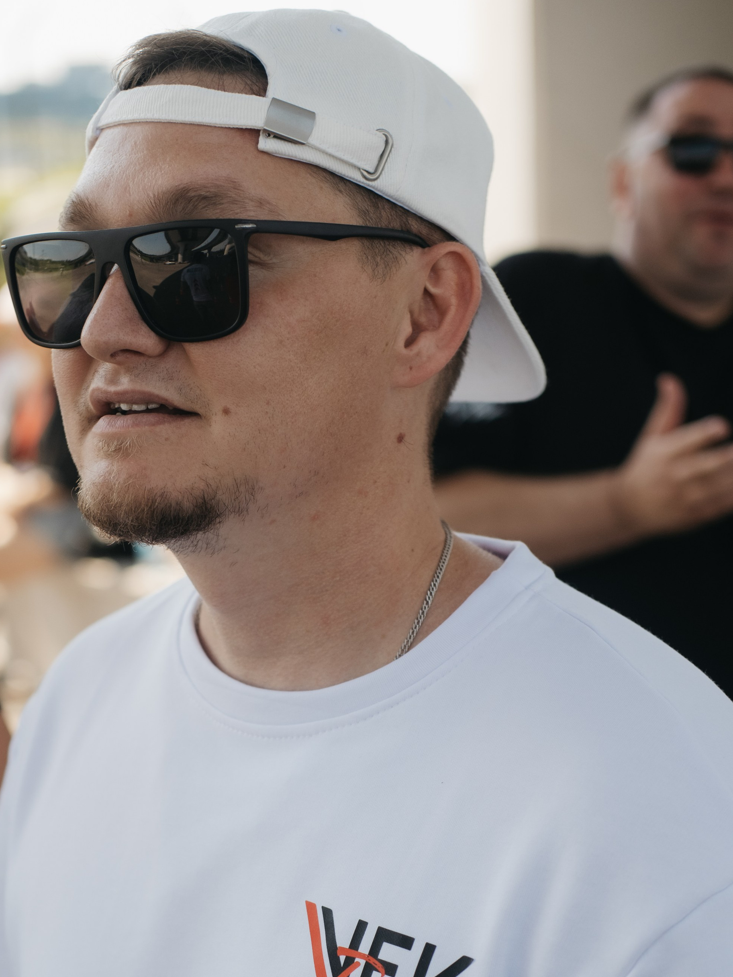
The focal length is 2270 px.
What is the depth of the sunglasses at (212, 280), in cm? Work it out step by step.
Endpoints: (2, 259), (424, 244)
True span ≈ 18.6 cm
Apparent span = √((424 - 2)² + (259 - 244)²) = 422 px
Distance from the camera = focal length × true span / apparent span = 2270 × 18.6 / 422 = 100.1 cm
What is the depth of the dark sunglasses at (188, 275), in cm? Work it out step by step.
Endpoints: (6, 270), (427, 246)
True span ≈ 18.6 cm
Apparent span = √((427 - 6)² + (270 - 246)²) = 422 px
Distance from the camera = focal length × true span / apparent span = 2270 × 18.6 / 422 = 100.1 cm
